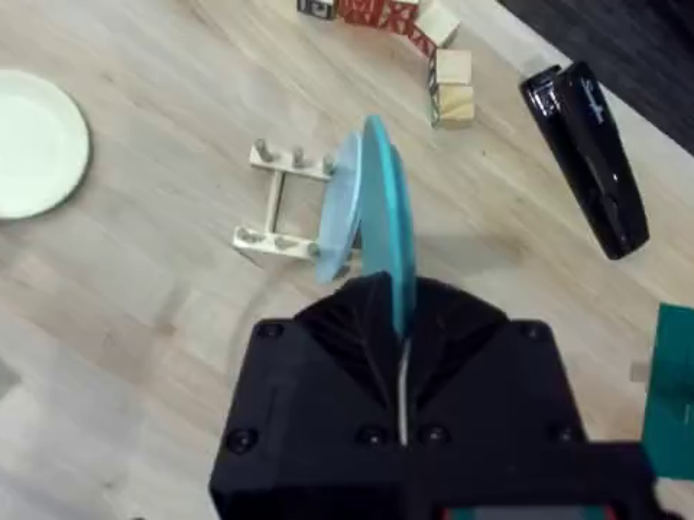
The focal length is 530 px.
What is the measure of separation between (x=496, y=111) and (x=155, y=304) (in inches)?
13.19

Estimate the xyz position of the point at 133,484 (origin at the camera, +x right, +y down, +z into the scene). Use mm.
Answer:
(-169, 180, 443)

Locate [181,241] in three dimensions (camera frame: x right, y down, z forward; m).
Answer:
(-0.134, -0.015, 0.446)

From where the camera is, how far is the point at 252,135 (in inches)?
17.75

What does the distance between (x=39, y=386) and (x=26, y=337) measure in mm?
40

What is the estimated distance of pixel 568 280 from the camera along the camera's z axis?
46.8 cm

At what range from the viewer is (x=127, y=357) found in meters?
0.443

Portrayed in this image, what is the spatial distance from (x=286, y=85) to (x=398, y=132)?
0.102 meters

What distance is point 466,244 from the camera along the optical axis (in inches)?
18.18

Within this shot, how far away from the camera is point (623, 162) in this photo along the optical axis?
415 mm

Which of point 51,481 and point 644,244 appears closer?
point 51,481

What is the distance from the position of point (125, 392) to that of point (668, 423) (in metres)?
0.479

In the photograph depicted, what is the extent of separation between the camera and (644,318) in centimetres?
47.2

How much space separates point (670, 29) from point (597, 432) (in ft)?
4.738

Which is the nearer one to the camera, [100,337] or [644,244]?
[100,337]

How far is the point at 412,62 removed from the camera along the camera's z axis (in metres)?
0.461

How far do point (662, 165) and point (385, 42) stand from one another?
0.284 metres

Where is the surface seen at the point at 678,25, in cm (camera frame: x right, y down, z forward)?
(95.3, -67.8, 142.8)

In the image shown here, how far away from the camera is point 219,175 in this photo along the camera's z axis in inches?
17.67

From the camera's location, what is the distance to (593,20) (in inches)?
55.81
